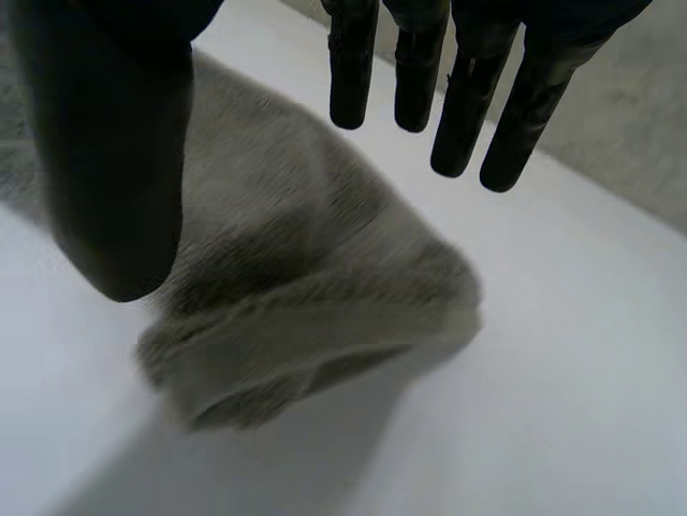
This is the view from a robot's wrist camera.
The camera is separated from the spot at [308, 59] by 0.55 metres.
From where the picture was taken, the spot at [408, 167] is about 0.45 metres away.
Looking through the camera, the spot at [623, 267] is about 0.43 metres away.
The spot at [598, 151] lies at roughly 0.59 metres from the camera.
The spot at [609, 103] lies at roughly 0.56 metres from the camera.
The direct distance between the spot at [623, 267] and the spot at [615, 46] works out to 0.30 metres.
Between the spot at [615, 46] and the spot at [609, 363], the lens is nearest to the spot at [609, 363].
